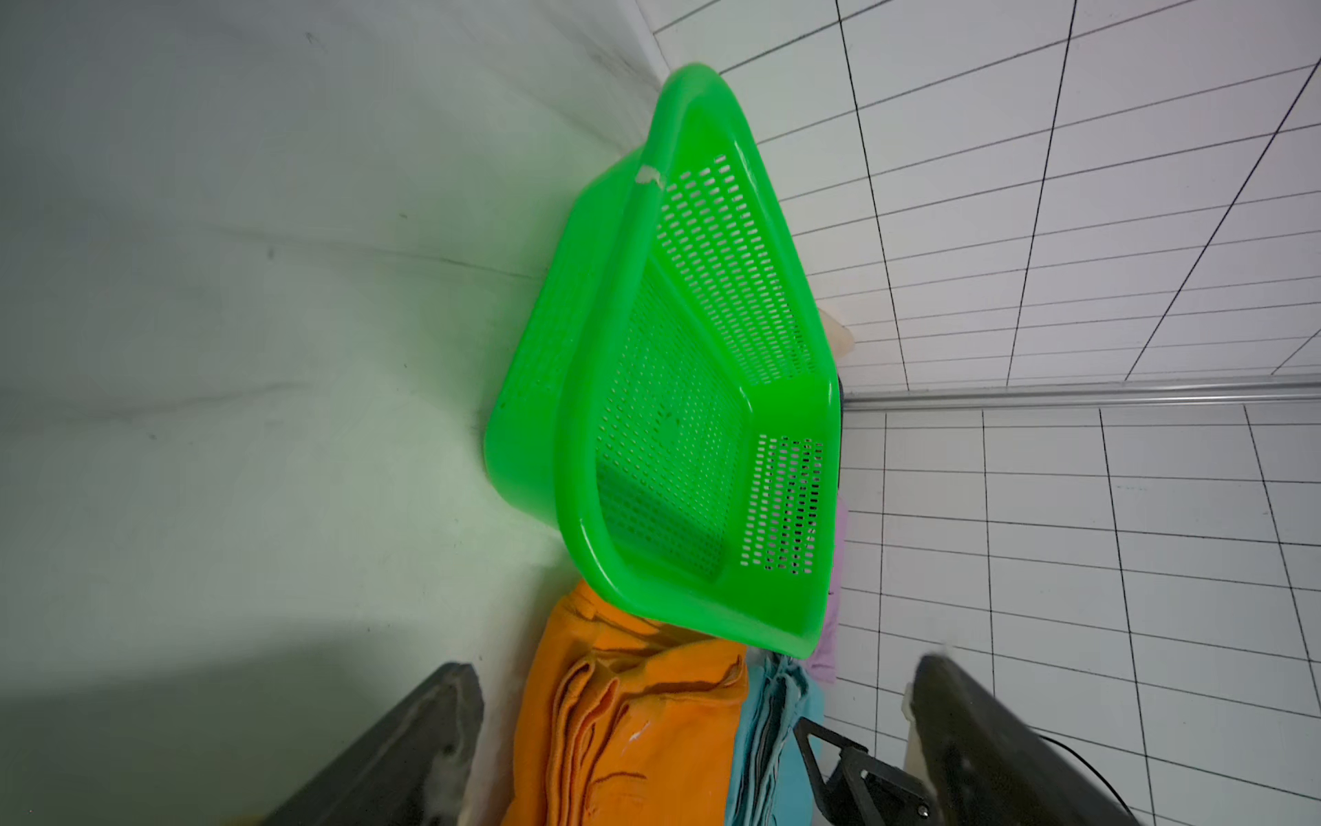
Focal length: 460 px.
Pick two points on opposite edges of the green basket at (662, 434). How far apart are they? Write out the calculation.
Actual size ≈ 23.8 cm
Edge pixels: (633, 612), (754, 140)
Size in the image = √((754 - 633)² + (612 - 140)²) = 487 px
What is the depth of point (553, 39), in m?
0.285
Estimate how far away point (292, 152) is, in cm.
16.7
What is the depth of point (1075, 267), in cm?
54.0
